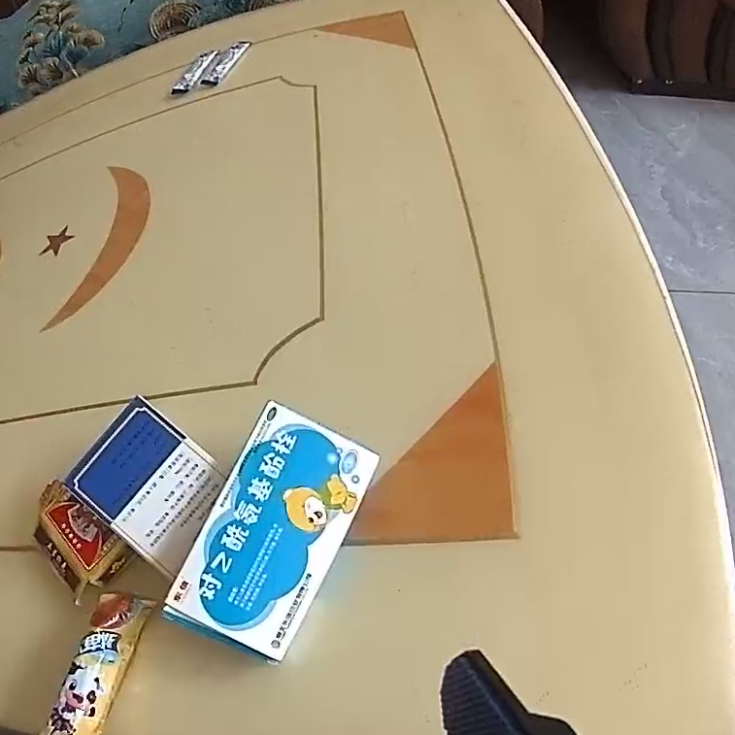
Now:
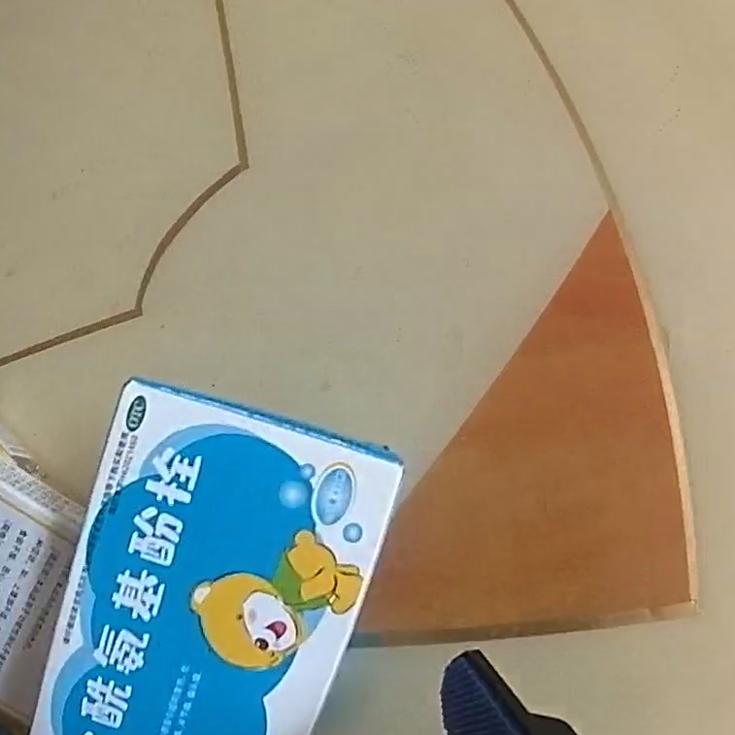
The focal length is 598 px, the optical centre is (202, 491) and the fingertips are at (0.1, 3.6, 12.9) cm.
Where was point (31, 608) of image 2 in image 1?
[189, 505]
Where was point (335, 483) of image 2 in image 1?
[350, 457]
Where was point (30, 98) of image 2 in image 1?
[191, 241]
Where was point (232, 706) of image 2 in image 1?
[293, 547]
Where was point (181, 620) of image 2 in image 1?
[277, 503]
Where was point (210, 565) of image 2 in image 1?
[293, 482]
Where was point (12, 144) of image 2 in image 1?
[176, 268]
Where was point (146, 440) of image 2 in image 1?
[274, 425]
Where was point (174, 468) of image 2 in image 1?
[284, 439]
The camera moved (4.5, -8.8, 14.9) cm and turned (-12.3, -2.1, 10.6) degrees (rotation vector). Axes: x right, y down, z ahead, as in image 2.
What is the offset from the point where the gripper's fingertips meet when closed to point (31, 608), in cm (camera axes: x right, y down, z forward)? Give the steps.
Same point in image 1: (189, 505)
Lens distortion: small
Corrected for the turn = (189, 505) rotated by (12.3, 2.1, -10.6) degrees = (202, 376)
Disparity in y = 376 − 608 = -232 px
Pixels from centre = 376 − 491 = -115 px
Depth = (focal length × move down − pixels from centre × move ahead) / disparity = (598 × (-8.8) − (-115) × 14.9) / (-232) = (-5262.4 − (-1713.5)) / (-232) = -3548.9 / (-232) = 15.3 cm
Right of the camera ≈ -4.6 cm
Down from the camera ≈ 3.1 cm
Offset = (right, down, depth) − fingertips = (-4.6, 3.1, 15.3) − (0.1, 3.6, 12.9) = (-4.7, -0.5, 2.4) cm
Between the fingers? no
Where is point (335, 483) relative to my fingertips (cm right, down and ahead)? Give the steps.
Same point in image 1: (350, 457)
Lens distortion: small
Corrected for the turn = (350, 457) rotated by (12.3, 2.1, -10.6) degrees = (359, 294)
Disparity in y = 294 − 483 = -189 px
Pixels from centre = 294 − 491 = -197 px
Depth = (focal length × move down − pixels from centre × move ahead) / disparity = (598 × (-8.8) − (-197) × 14.9) / (-189) = (-5262.4 − (-2935.3)) / (-189) = -2327.1 / (-189) = 12.3 cm
Right of the camera = (x − centre x) × depth / focal length = (335 − 202) × 12.3 / 598 = 2.7 cm
Down from the camera = (y − centre y) × depth / focal length = (483 − 491) × 12.3 / 598 = -0.2 cm
Offset = (right, down, depth) − fingertips = (2.7, -0.2, 12.3) − (0.1, 3.6, 12.9) = (2.6, -3.8, -0.6) cm
Between the fingers? no
